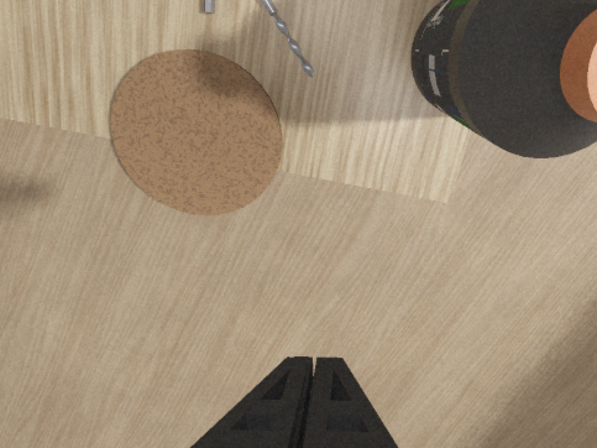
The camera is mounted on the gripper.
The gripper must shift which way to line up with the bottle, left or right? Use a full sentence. To center on the bottle, the arm must translate right.
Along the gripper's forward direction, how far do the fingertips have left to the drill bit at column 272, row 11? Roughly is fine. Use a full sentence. The drill bit at column 272, row 11 lies ahead of the gripper tips, along the gripper axis, by 168 millimeters.
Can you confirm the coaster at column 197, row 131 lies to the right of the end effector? No.
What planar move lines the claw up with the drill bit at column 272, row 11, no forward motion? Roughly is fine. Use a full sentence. Getting the TCP in line with the drill bit at column 272, row 11 takes 38 millimeters left and 86 millimeters up.
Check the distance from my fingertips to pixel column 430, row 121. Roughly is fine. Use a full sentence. Right now, pixel column 430, row 121 is 187 millimeters from the gripper tips.
